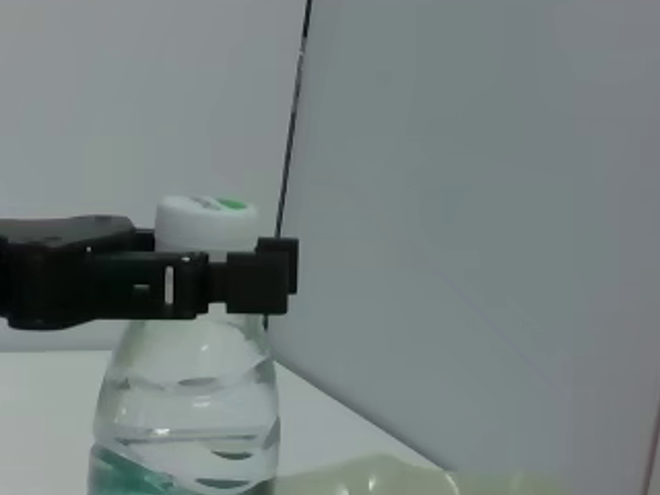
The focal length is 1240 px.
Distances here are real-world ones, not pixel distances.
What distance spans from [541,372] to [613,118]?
14.3cm

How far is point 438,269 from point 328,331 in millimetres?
134

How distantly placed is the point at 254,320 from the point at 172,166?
487 mm

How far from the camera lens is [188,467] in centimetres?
39.9

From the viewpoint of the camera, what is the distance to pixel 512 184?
0.70 meters

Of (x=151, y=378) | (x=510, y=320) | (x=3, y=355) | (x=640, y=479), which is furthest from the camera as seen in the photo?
(x=3, y=355)

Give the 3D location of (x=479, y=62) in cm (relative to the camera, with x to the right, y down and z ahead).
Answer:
(8.8, -10.9, 73.4)

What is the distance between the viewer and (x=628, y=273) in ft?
2.06

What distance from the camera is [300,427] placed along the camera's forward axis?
2.553ft

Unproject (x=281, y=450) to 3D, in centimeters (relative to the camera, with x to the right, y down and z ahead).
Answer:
(-2.8, 11.9, 72.9)

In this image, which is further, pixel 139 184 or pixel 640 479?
pixel 139 184

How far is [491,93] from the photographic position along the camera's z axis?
2.375 ft

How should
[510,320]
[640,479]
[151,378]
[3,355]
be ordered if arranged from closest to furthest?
[151,378] < [640,479] < [510,320] < [3,355]

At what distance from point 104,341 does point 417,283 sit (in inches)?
9.70

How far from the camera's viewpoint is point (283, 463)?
710mm

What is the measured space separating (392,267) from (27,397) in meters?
0.24

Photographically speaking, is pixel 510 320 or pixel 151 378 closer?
pixel 151 378

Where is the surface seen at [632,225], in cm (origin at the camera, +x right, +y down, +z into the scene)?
(15.1, -1.1, 62.6)

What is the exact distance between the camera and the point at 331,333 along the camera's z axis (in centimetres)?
86.6

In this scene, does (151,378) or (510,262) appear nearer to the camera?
(151,378)

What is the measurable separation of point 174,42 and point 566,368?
374mm

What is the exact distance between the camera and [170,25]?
865 millimetres

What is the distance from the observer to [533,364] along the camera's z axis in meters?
0.69
